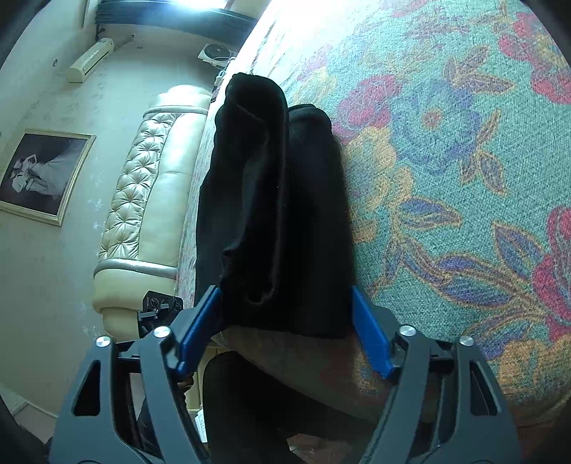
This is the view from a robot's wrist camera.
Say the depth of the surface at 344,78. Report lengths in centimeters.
approx. 15.6 cm
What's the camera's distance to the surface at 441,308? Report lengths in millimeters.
approx. 74 mm
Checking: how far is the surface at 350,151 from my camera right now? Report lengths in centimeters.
approx. 14.2 cm
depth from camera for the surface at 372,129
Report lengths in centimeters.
approx. 12.5 cm
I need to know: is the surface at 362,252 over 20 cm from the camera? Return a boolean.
false
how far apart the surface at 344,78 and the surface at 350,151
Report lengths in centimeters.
approx. 8.1 cm
